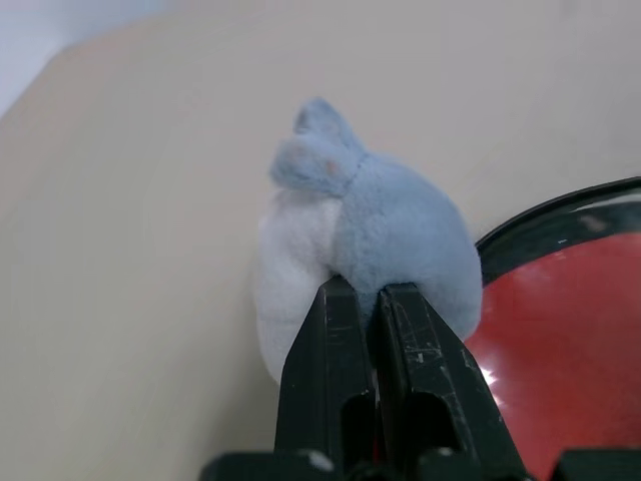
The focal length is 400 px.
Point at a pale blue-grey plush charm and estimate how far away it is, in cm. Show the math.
Location: (353, 214)
Endpoints: (325, 101), (371, 310)
Apparent span = √((371 − 325)² + (310 − 101)²) = 214 px
True span ≈ 5.1 cm
Distance from the camera = focal length × true span ÷ apparent span = 400 × 5.1 ÷ 214 = 9.5 cm
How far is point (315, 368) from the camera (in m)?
0.064
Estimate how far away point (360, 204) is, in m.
0.093
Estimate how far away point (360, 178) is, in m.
0.096
